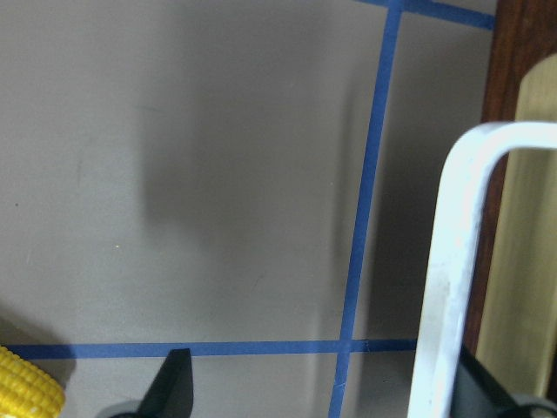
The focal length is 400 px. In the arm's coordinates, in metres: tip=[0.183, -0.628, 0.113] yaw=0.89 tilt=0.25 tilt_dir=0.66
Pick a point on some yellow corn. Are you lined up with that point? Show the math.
Yellow corn: pixel (30, 394)
Where the gripper would land: (257, 267)
Error right in the picture ~ -0.136 m
Error up in the picture ~ -0.051 m
Picture right, in the arm's axes = (cos(yaw), sin(yaw)) = (cos(0.89), sin(0.89)) = (0.629, 0.777)
Picture up, in the arm's axes = (-sin(yaw), cos(yaw)) = (-0.777, 0.629)
Move = error right * picture right + error up * picture up = -0.136 * (0.629, 0.777) + (-0.051) * (-0.777, 0.629) = (-0.046, -0.138) m
Target = tip + move = (0.183, -0.628) + (-0.046, -0.138) = (0.137, -0.766) m
Length of the move = sqrt((-0.046)**2 + (-0.138)**2) = 0.145 m
Lined up (within 0.02 m)? 0.145 >= 0.02, so no
